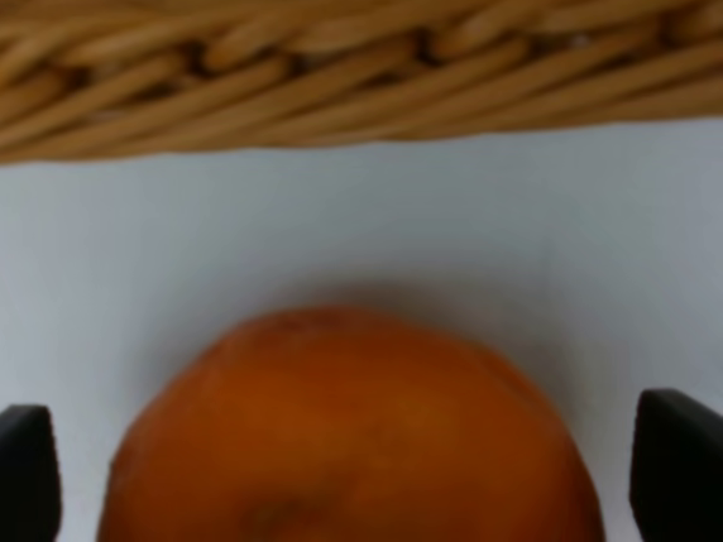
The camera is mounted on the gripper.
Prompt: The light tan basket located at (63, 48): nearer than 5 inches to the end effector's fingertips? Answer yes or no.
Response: yes

